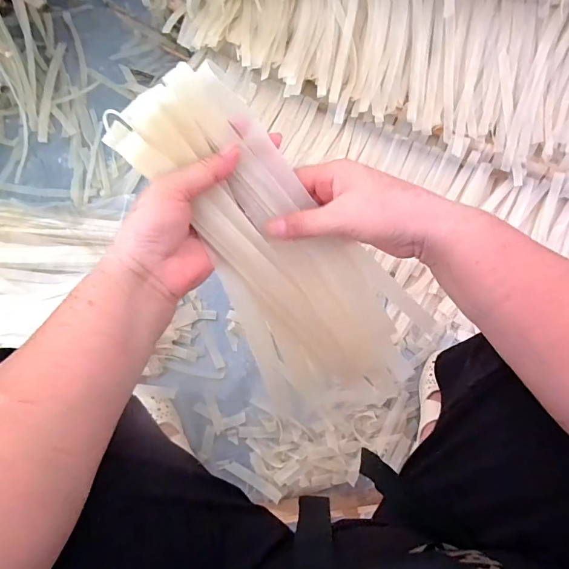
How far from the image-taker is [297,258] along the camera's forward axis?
0.31 m

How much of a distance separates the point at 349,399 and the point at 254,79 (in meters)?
0.67

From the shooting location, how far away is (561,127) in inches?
27.65

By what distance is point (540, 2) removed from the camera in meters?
0.64

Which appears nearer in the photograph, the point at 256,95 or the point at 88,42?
the point at 256,95

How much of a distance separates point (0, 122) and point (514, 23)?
42.55 inches

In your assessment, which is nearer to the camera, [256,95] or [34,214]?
[34,214]

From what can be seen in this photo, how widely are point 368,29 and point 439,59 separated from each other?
15.8cm

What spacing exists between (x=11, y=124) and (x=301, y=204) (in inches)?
35.99

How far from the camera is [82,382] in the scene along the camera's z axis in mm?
217

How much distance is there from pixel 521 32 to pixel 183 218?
2.503 feet

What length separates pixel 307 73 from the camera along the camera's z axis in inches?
30.60

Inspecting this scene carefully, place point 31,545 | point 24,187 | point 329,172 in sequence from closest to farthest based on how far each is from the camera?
point 31,545, point 329,172, point 24,187

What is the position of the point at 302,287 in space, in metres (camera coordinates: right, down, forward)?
(0.015, 0.002, 0.316)

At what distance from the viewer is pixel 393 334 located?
0.71 metres

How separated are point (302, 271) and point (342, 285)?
3.8 centimetres

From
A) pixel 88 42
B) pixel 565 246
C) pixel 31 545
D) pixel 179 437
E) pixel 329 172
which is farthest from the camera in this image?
pixel 88 42

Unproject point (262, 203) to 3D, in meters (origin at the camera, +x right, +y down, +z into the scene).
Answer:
(-0.017, -0.064, 0.300)

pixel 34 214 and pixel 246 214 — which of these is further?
pixel 34 214

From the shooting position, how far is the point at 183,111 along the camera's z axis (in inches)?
10.06

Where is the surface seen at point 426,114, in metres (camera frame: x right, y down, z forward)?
(0.275, -0.330, 0.735)

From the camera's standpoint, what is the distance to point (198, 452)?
652mm

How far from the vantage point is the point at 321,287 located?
320 mm
